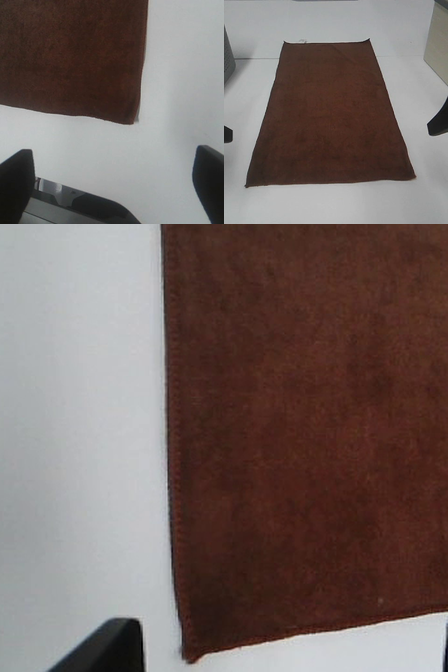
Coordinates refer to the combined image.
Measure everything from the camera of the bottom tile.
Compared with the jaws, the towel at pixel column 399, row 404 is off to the right.
